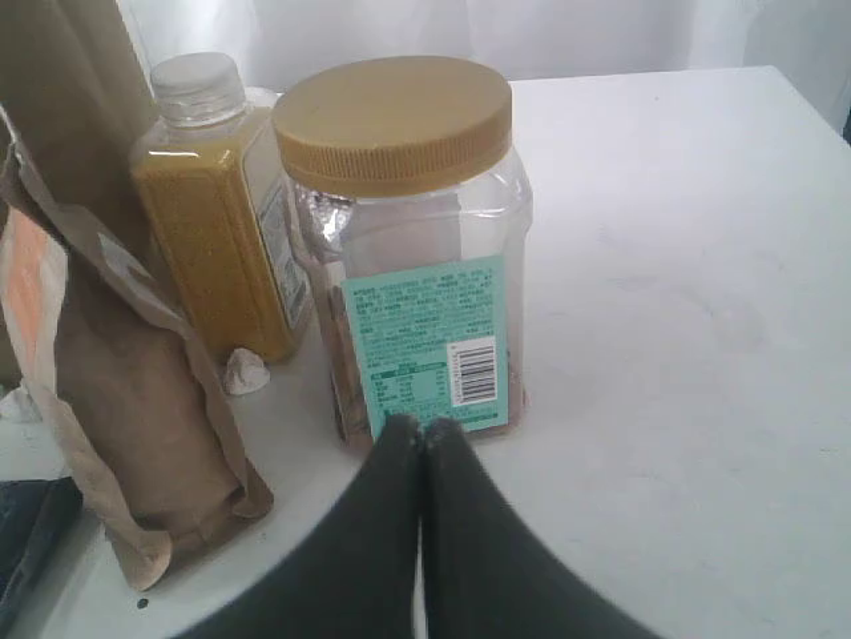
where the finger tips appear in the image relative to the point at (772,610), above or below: Above.
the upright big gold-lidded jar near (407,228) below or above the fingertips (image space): Above.
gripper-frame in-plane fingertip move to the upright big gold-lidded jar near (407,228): Left 0.4 cm; up 0.9 cm.
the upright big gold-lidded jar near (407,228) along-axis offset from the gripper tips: 13.3 cm.
